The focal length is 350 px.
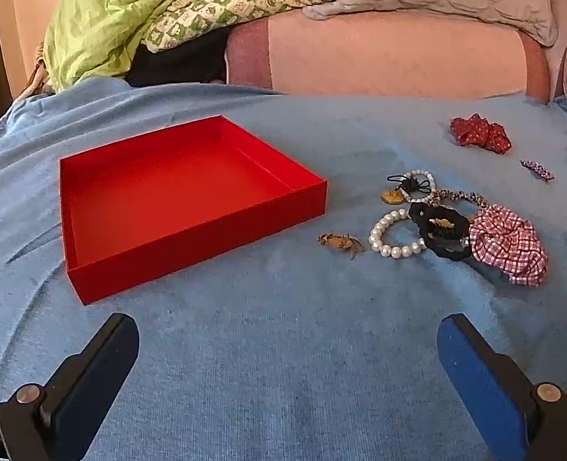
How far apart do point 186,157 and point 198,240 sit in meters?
0.202

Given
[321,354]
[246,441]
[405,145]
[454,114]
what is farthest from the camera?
[454,114]

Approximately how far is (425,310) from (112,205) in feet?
1.047

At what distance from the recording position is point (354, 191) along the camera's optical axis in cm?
37.2

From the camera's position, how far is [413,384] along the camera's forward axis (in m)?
0.189

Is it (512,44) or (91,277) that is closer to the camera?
(91,277)

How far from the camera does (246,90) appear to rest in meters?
0.688

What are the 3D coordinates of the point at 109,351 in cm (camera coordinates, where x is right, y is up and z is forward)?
(-5.0, -3.5, 8.9)

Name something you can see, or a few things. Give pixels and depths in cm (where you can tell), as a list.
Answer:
- red tray (177, 198): 36.2 cm
- blue cloth (269, 405): 18.7 cm
- small gold brooch (341, 242): 29.4 cm
- black scrunchie (444, 232): 28.5 cm
- pearl bracelet (393, 239)

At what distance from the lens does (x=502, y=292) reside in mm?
235

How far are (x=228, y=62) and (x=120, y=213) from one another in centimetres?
54.3

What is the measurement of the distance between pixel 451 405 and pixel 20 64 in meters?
1.478

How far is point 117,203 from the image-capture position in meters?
0.355

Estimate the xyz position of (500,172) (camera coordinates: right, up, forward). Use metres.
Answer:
(0.287, 0.073, 0.400)

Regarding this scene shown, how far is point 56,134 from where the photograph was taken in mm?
505

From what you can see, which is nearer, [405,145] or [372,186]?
[372,186]

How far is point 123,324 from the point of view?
0.101 metres

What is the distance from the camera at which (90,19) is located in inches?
24.77
